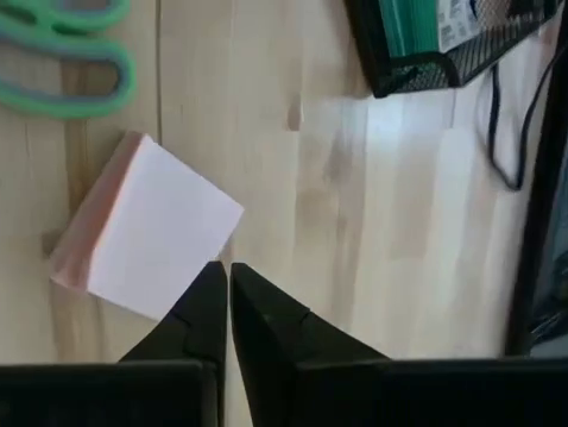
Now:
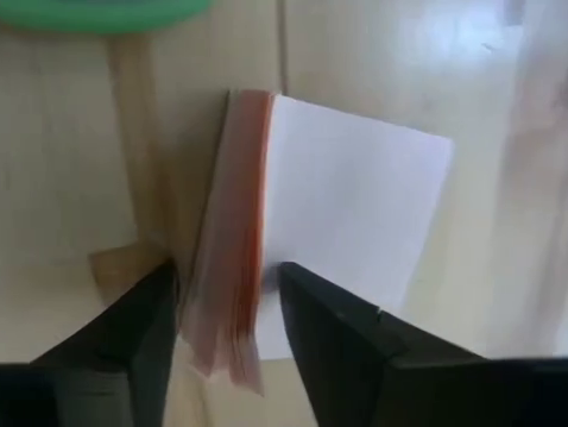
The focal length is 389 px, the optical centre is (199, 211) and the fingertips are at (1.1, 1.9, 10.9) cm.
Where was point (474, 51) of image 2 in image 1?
[270, 142]
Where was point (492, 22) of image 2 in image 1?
[279, 127]
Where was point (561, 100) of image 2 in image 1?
[328, 174]
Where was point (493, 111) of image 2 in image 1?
[286, 175]
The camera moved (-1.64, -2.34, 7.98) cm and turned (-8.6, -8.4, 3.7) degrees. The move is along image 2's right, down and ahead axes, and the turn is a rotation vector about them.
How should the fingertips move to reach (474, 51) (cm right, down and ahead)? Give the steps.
Same point in image 1: (270, 142)
Lens distortion: small
Without the rotation = (270, 142) rotated by (8.6, 8.4, -3.7) degrees = (328, 69)
Shift in x = 328 - 474 = -146 px
Pixels from centre = 328 - 199 = 129 px
Depth = (focal length × move right - pixels from centre × move ahead) / shift = (389 × (-1.64) - 129 × 7.98) / (-146) = (-637.96 - 1029.42) / (-146) = -1667.38 / (-146) = 11.4 cm
Right of the camera ≈ 8.2 cm
Down from the camera ≈ -4.8 cm
Offset = (right, down, depth) - fingertips = (8.2, -4.8, 11.4) - (1.1, 1.9, 10.9) = (7.1, -6.7, 0.5) cm
Would the fingertips close on that exact spot? no
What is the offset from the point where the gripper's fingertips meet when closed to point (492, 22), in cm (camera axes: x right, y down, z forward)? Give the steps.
Same point in image 1: (279, 127)
Lens distortion: small
Without the rotation = (279, 127) rotated by (8.6, 8.4, -3.7) degrees = (338, 51)
Shift in x = 338 - 492 = -154 px
Pixels from centre = 338 - 199 = 139 px
Depth = (focal length × move right - pixels from centre × move ahead) / shift = (389 × (-1.64) - 139 × 7.98) / (-154) = (-637.96 - 1109.22) / (-154) = -1747.18 / (-154) = 11.3 cm
Right of the camera = (x - centre x) × depth / focal length = (492 - 199) × 11.3 / 389 = 8.5 cm
Down from the camera = (y - centre y) × depth / focal length = (22 - 211) × 11.3 / 389 = -5.5 cm
Offset = (right, down, depth) - fingertips = (8.5, -5.5, 11.3) - (1.1, 1.9, 10.9) = (7.4, -7.4, 0.4) cm
Would the fingertips close on that exact spot? no
